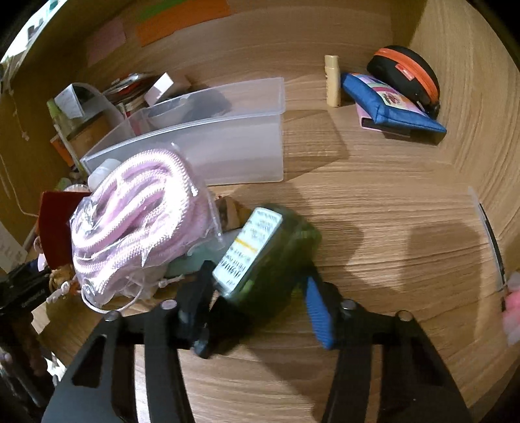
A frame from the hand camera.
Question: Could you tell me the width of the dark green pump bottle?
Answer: about 3.7 cm

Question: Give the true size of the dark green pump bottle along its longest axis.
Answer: about 5.4 cm

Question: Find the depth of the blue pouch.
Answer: about 17.7 cm

